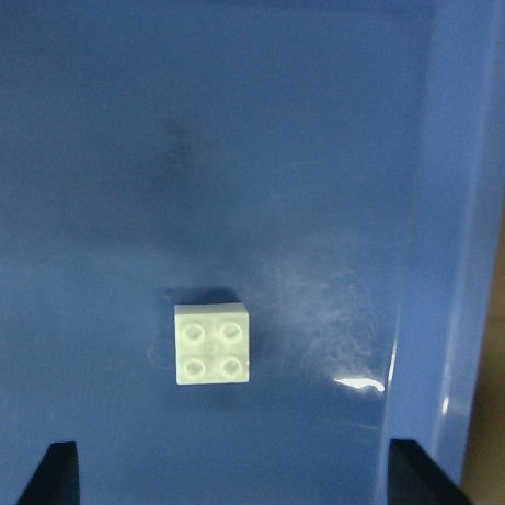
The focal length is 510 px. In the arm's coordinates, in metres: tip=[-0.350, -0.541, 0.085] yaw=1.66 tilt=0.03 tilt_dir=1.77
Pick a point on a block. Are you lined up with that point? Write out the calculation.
Block: at (210, 331)
Going straight down, the gripper lands at: (220, 375)
Error right in the image ≈ -0.004 m
Error up in the image ≈ 0.021 m
Image right, in the arm's axes = (cos(yaw), sin(yaw)) = (cos(1.66), sin(1.66)) = (-0.089, 0.996)
Image up, in the arm's axes = (-sin(yaw), cos(yaw)) = (-0.996, -0.089)
Move = error right × image right + error up × image up = -0.004 × (-0.089, 0.996) + 0.021 × (-0.996, -0.089) = (-0.021, -0.006) m
Goal = tip + move = (-0.350, -0.541) + (-0.021, -0.006) = (-0.371, -0.547) m
Length of the move = √((-0.021)² + (-0.006)²) = 0.022 m
Lined up (within 0.02 m)? 0.022 ≥ 0.02, so no
